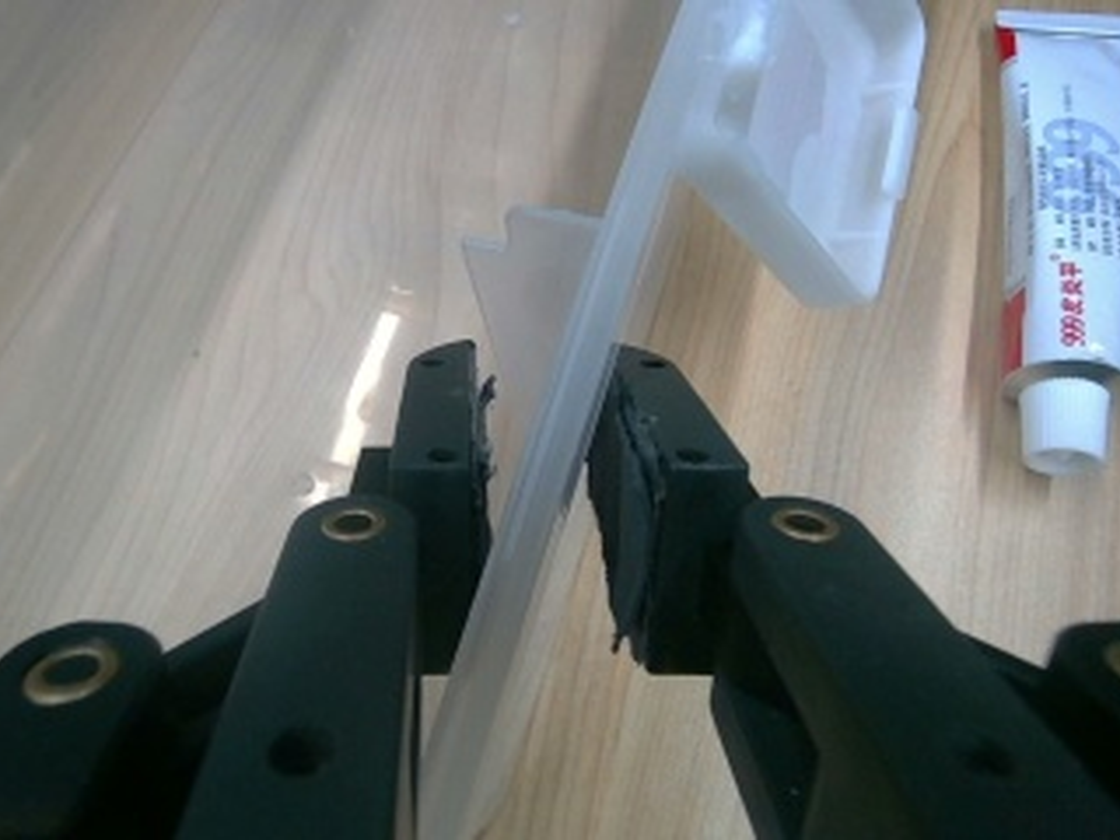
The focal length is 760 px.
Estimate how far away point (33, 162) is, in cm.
24.7
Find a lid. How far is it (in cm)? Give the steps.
Pixel: (1062, 404)
Opposite edges: (1064, 379), (1064, 474)
Size in the image = 474 - 379 = 95 px
Actual size ≈ 1.9 cm
Depth = focal length · actual size / size in the image = 760 · 1.9 / 95 = 15.2 cm
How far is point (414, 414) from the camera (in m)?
0.09
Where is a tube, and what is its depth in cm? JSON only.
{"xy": [1069, 54], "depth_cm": 19.3}
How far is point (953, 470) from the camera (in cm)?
16.8
